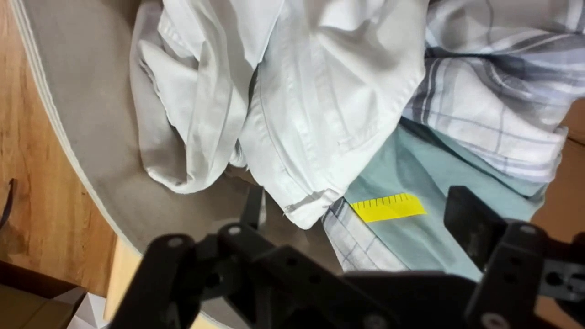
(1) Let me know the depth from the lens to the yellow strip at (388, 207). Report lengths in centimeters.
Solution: 26.9
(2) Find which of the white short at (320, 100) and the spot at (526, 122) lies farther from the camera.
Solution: white short at (320, 100)
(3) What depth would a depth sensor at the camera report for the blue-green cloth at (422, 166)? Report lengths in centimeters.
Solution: 24.7
